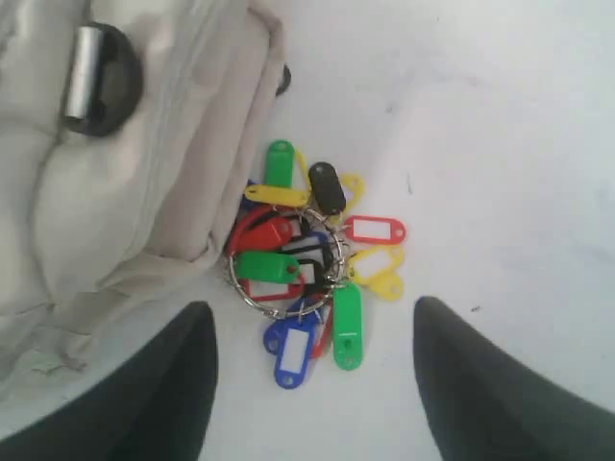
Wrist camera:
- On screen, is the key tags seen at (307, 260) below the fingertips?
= no
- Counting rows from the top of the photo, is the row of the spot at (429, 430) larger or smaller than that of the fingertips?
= larger
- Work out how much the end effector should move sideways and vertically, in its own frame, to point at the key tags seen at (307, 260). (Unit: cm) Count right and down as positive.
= (0.2, 8.5)
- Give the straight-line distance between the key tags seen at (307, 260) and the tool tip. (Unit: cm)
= 23.2
